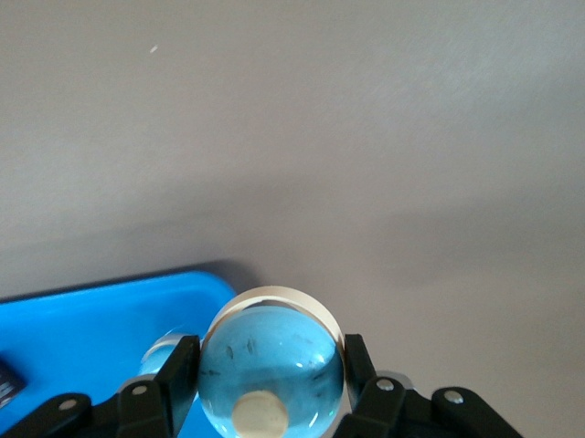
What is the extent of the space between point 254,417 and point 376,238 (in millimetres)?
207

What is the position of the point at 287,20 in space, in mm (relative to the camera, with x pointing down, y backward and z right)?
(-153, -268, -5)

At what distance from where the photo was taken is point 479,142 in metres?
0.28

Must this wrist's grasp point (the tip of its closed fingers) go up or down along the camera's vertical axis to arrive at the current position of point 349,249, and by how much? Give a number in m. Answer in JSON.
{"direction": "up", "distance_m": 0.035}

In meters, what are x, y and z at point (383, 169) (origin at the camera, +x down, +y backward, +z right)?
(-0.042, -0.287, 0.072)

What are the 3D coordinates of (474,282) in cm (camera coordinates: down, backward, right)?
(5.3, -30.3, 15.5)

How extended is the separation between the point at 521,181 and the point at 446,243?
3.00 inches

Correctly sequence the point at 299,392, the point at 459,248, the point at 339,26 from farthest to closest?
the point at 459,248 → the point at 339,26 → the point at 299,392

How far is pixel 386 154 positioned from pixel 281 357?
205 mm

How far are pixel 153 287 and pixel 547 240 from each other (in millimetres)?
328

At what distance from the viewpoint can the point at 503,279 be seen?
301mm

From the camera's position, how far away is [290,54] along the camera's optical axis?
10.75 inches

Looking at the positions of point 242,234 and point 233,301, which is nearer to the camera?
point 233,301

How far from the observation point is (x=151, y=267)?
319 mm

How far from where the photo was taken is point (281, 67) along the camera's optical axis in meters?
0.28

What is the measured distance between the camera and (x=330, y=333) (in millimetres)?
143

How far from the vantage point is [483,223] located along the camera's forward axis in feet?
0.96

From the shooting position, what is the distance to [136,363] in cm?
34.0

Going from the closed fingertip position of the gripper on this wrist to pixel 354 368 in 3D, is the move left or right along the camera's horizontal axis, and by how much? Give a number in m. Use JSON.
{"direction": "right", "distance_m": 0.032}

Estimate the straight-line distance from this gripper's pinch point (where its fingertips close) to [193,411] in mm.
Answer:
242

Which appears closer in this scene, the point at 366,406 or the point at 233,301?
the point at 366,406

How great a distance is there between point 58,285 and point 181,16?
0.26 m

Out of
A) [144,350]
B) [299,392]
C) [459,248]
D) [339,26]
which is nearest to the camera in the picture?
[299,392]

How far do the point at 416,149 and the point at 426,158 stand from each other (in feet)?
0.04

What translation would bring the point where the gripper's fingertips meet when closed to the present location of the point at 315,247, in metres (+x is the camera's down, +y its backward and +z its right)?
(-0.036, -0.141, 0.029)

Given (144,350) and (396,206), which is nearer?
(396,206)

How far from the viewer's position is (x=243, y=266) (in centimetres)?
31.3
